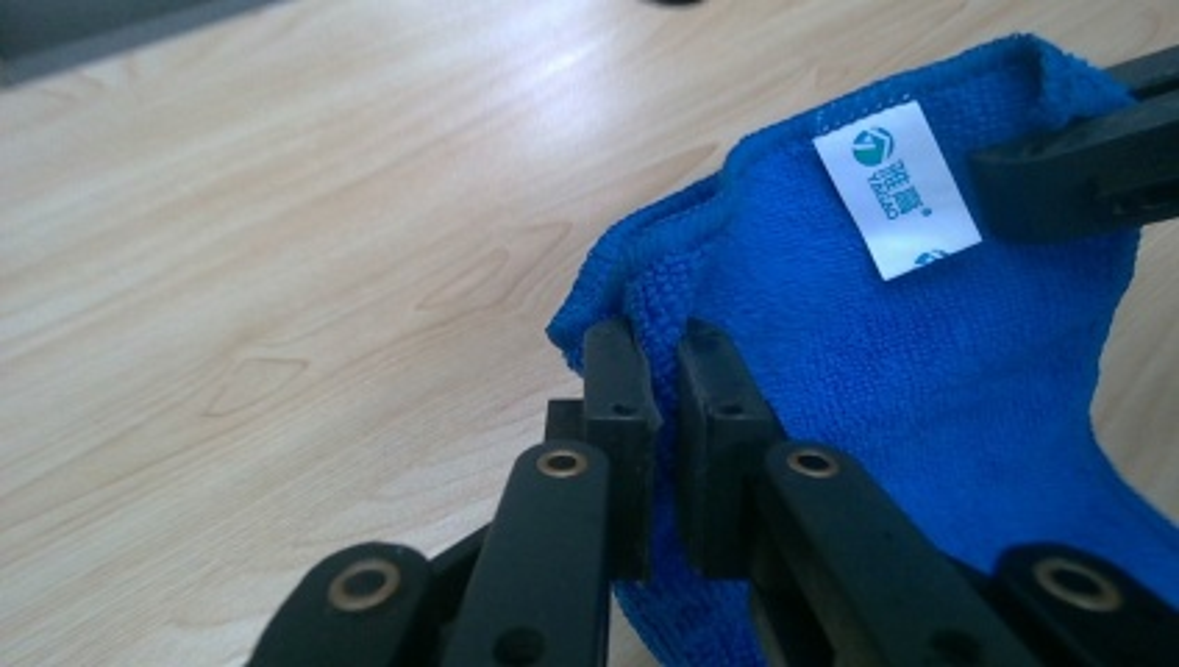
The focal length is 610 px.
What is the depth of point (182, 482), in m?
0.167
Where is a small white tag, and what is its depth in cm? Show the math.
Position in the image: (882, 154)
Opposite edges: (865, 121), (930, 260)
Apparent size = √((930 - 865)² + (260 - 121)²) = 153 px
Physical size ≈ 3.3 cm
Distance from the camera = focal length × physical size / apparent size = 610 × 3.3 / 153 = 13.2 cm
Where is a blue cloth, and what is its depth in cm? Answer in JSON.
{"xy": [927, 368], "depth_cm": 12.3}
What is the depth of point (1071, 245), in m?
0.132
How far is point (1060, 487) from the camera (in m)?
0.148
